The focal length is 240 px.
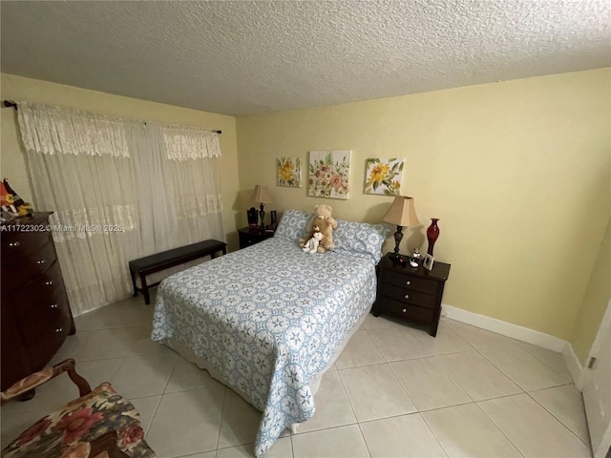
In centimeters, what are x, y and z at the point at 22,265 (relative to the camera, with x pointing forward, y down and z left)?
(154, 23, 180)

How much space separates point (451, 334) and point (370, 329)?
727 mm

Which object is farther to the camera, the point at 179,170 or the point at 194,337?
the point at 179,170

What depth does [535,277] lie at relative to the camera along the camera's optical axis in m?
2.03

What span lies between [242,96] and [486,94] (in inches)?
85.0

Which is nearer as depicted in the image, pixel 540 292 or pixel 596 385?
pixel 596 385

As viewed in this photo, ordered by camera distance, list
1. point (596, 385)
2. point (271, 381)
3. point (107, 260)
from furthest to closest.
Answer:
point (107, 260) → point (596, 385) → point (271, 381)

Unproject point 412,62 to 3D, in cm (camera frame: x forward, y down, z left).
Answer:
(159, -110, -71)

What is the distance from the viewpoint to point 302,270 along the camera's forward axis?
2.08m

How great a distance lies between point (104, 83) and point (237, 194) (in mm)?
2052

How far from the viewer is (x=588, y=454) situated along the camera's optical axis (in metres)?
1.31

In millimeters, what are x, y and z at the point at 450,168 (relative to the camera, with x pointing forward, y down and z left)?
(2219, -557, -1328)

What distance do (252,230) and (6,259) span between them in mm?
2209

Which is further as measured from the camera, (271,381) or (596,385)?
(596,385)

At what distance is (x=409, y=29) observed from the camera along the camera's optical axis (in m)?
1.20

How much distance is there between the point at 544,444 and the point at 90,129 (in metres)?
4.05

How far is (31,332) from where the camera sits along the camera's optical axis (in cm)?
159

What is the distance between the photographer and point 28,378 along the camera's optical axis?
102 centimetres

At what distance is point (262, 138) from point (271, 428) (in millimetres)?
3162

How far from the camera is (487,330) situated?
229 centimetres

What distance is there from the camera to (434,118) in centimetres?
221

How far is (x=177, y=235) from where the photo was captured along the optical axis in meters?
3.12

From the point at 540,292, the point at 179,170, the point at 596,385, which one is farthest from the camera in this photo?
the point at 179,170
